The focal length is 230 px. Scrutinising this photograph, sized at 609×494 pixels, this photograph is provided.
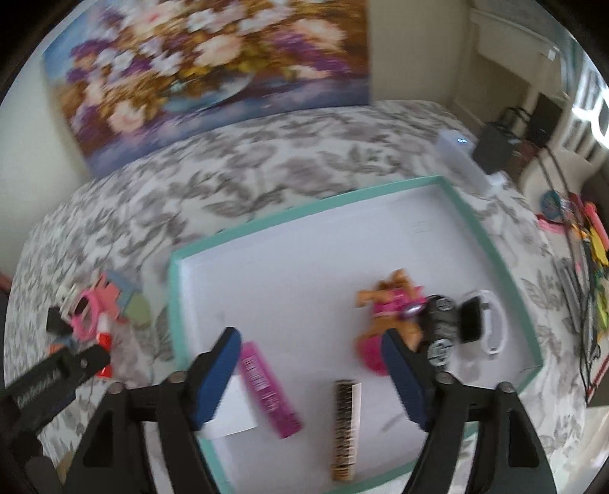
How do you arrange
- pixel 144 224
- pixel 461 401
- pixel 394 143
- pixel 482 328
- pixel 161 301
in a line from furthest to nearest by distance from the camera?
pixel 394 143 → pixel 144 224 → pixel 161 301 → pixel 482 328 → pixel 461 401

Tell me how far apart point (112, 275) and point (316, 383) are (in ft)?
0.827

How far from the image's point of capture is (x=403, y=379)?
78mm

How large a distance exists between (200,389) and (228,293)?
5.58 inches

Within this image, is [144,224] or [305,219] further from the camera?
[144,224]

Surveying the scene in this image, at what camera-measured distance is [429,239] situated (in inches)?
8.36

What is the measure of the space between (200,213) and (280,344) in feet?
0.577

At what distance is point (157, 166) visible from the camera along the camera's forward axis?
0.310 meters

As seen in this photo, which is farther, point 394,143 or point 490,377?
point 394,143

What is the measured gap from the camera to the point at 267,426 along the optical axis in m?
0.151

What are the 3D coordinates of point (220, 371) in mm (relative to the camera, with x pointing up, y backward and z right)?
(-41, -81, -34)

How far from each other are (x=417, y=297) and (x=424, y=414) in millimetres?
118

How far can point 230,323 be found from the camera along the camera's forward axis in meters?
0.189

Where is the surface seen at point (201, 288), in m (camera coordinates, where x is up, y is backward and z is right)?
(-0.020, -0.205, -0.101)

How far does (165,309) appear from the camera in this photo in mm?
200

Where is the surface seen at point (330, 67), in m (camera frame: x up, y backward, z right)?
(0.330, -0.279, 0.036)

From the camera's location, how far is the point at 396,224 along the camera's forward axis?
0.221 m

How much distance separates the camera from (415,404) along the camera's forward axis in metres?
0.065

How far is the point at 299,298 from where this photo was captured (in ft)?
0.642

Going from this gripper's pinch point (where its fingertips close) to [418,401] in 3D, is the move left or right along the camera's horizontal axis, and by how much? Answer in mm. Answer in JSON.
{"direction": "right", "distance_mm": 36}

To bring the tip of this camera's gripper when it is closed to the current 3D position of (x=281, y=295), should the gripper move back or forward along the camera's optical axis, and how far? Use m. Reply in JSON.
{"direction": "forward", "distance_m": 0.069}

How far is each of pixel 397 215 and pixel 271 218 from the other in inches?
5.00

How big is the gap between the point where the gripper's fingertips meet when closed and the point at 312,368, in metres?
0.058

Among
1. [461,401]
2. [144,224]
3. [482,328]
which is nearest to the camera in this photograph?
[461,401]

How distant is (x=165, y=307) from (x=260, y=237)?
12.1 cm

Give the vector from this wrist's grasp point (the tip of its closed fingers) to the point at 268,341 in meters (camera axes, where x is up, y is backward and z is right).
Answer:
(-0.024, -0.052, -0.033)

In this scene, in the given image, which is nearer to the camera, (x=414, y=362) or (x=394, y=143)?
(x=414, y=362)
